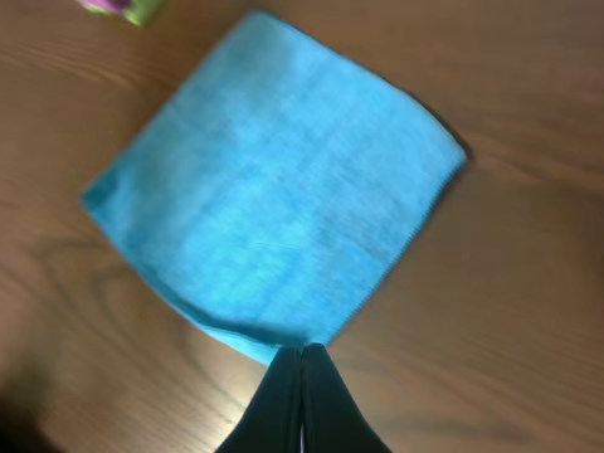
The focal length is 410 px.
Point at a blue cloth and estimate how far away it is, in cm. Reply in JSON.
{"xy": [262, 201], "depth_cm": 38.7}
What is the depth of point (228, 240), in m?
0.39
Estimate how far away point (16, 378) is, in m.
0.42
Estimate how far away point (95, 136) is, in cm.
48.5
